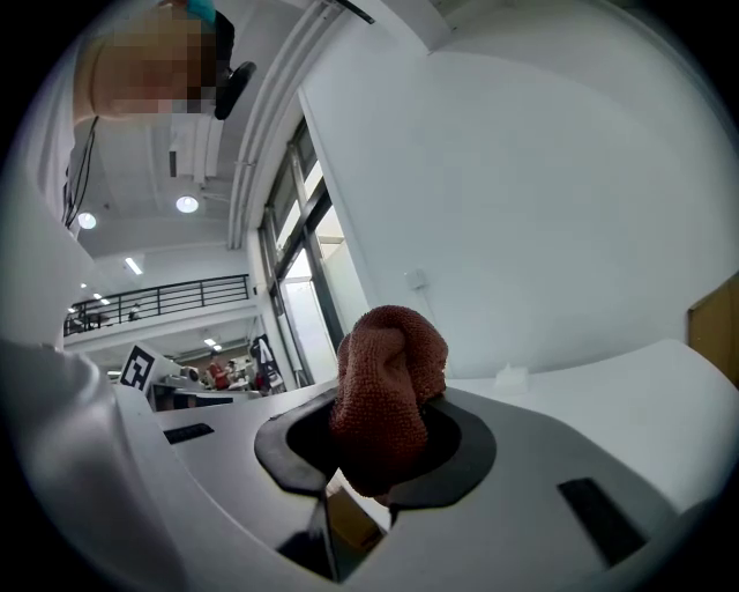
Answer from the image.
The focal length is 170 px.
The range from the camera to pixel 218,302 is 140 in.
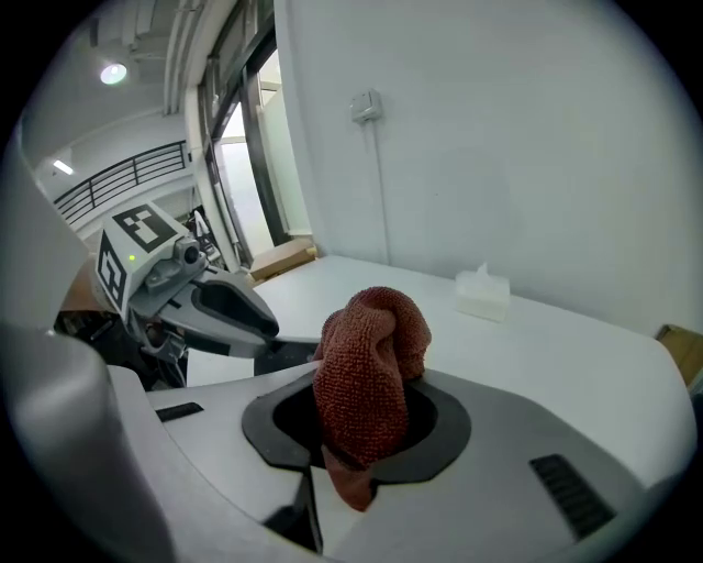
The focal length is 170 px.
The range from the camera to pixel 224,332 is 5 in.
